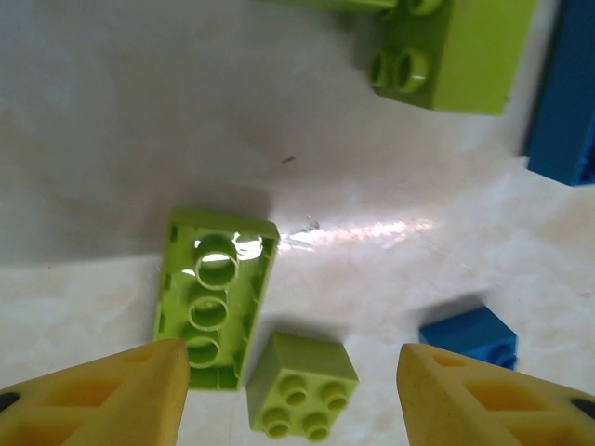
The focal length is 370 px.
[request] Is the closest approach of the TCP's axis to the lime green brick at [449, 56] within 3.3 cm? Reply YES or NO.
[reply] NO
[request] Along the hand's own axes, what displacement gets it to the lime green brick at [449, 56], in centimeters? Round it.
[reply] right: 3 cm, then up: 7 cm, then forward: 2 cm
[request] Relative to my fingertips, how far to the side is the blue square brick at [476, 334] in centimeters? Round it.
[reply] right: 7 cm
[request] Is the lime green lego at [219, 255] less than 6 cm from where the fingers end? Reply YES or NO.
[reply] YES
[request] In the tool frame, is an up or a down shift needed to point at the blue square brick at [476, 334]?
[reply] down
